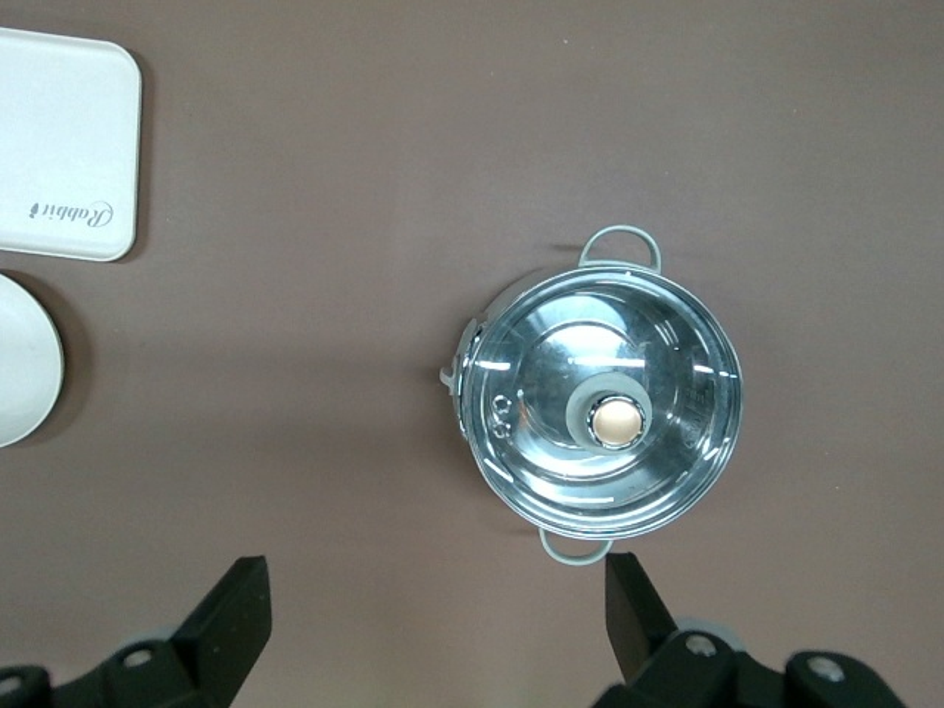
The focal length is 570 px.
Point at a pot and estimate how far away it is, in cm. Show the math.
Position in the image: (646, 369)
Edges: (482, 470), (719, 324)
Apparent size = √((719 - 482)² + (470 - 324)²) = 278 px
True size ≈ 24.4 cm
Distance = focal length × true size / apparent size = 570 × 24.4 / 278 = 50.0 cm
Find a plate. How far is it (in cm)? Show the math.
Position in the image: (31, 350)
Edges: (31, 297), (31, 431)
Apparent size = 431 - 297 = 134 px
True size ≈ 14.6 cm
Distance = focal length × true size / apparent size = 570 × 14.6 / 134 = 62.1 cm
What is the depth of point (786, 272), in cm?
60.1
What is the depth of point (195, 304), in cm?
61.3
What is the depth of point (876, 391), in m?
0.617
